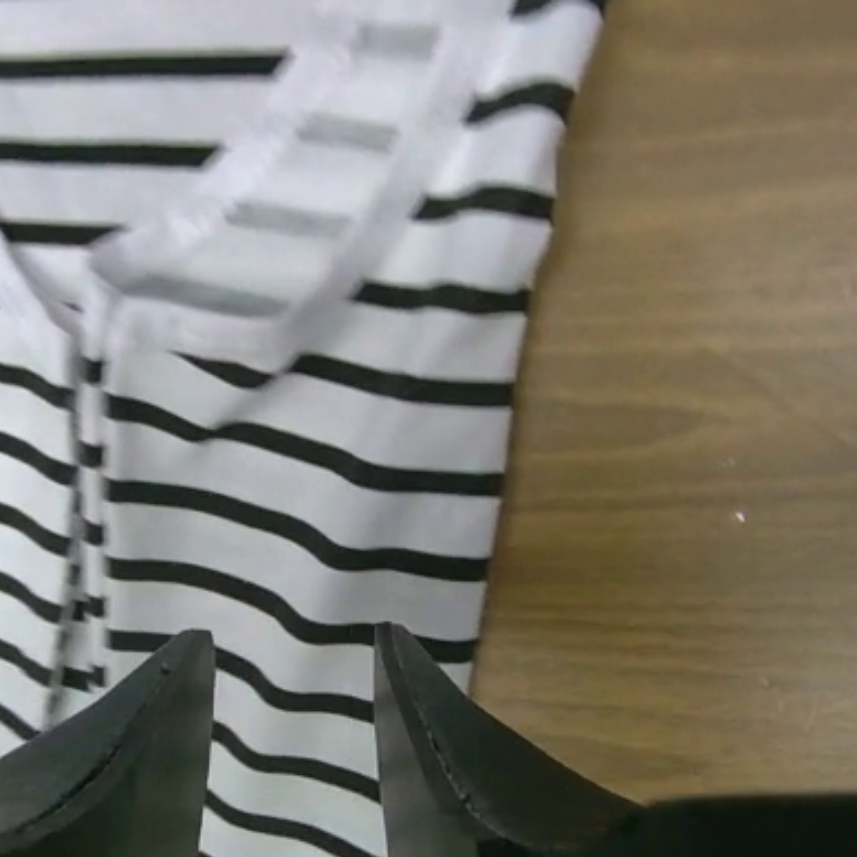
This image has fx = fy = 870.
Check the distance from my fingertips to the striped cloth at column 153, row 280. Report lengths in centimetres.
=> 9.7 cm
